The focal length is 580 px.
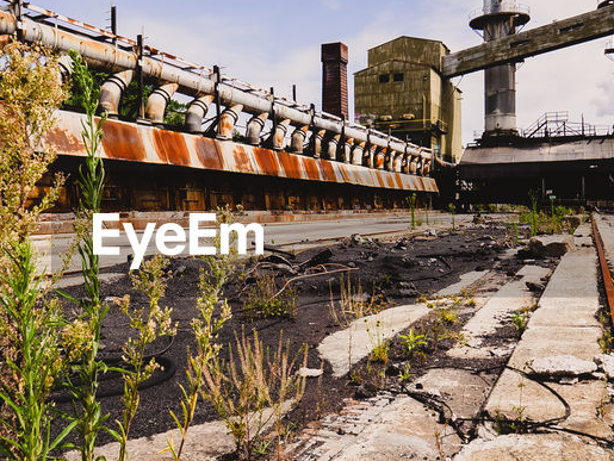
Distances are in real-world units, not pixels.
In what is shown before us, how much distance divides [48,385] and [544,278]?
586 cm

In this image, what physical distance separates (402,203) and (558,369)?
76.5ft

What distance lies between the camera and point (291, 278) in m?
5.80

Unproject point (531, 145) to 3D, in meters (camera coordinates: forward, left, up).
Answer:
(31.60, -11.77, 4.47)

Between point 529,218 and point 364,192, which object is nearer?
point 529,218

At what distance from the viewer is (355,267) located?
6.71m

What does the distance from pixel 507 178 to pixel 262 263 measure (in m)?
25.9

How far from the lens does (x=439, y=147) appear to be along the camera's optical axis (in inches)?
1564

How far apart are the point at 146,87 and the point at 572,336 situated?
10663 millimetres

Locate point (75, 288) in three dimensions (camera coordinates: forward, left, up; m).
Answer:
(5.26, 2.15, -0.54)

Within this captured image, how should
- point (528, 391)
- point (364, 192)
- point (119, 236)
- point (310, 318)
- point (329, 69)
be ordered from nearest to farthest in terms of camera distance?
point (528, 391), point (310, 318), point (119, 236), point (364, 192), point (329, 69)

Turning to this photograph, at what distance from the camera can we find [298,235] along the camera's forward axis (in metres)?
11.1

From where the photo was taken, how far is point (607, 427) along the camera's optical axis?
79.3 inches

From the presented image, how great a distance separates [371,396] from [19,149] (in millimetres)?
1964

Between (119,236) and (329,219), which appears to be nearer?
(119,236)

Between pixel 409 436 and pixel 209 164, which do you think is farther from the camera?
pixel 209 164

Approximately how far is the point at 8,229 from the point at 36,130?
246 millimetres

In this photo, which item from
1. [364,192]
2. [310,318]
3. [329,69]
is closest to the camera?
[310,318]

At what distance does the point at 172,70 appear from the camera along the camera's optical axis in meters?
12.5

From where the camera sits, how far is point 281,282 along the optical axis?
586cm

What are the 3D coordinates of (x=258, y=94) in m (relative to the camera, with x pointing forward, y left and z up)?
(15.75, 1.38, 3.67)

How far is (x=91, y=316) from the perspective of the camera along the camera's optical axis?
125 centimetres

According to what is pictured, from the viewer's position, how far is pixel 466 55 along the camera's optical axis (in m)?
38.6
